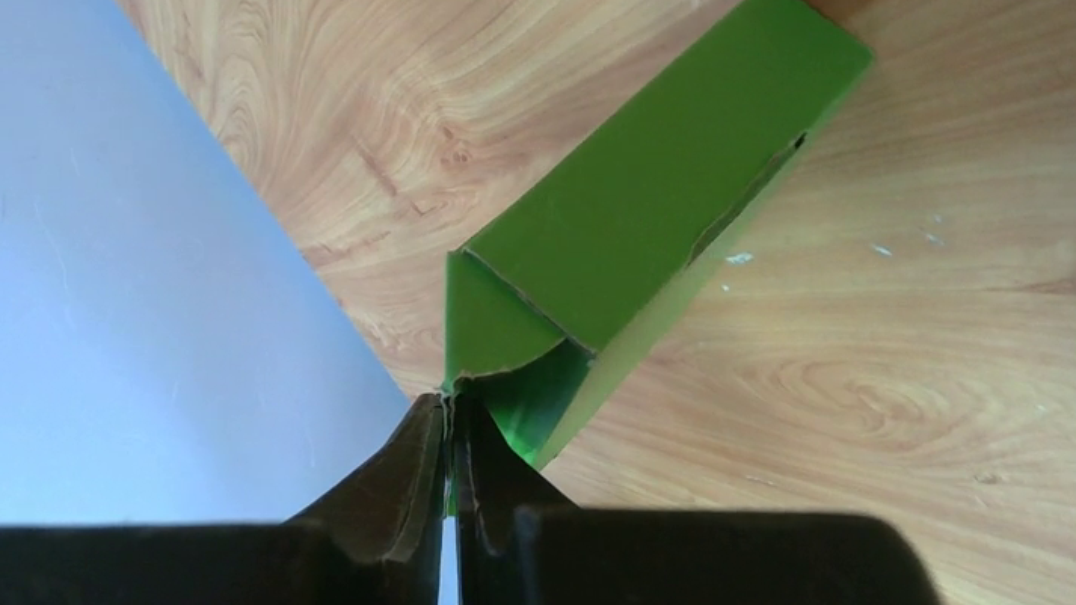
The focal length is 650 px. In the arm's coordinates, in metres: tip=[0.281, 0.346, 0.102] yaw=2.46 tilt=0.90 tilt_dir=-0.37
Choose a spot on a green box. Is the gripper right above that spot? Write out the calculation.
Green box: pixel (577, 276)
Going straight down, the gripper lands at: (682, 203)
Error right in the image ≈ 0.017 m (measured parallel to the ground, though from here the point appears left of the landing spot)
Error up in the image ≈ 0.061 m (measured parallel to the ground, though from here the point appears below the landing spot)
Image right, in the arm's axes = (cos(yaw), sin(yaw)) = (cos(2.46), sin(2.46)) = (-0.777, 0.630)
Image up, in the arm's axes = (-sin(yaw), cos(yaw)) = (-0.630, -0.777)
Move = error right · image right + error up · image up = 0.017 · (-0.777, 0.630) + 0.061 · (-0.630, -0.777) = (-0.052, -0.037) m
Goal = tip + move = (0.281, 0.346) + (-0.052, -0.037) = (0.229, 0.309) m
Distance to move = √((-0.052)² + (-0.037)²) = 0.064 m
Lined up (within 0.02 m)? 0.064 ≥ 0.02, so no
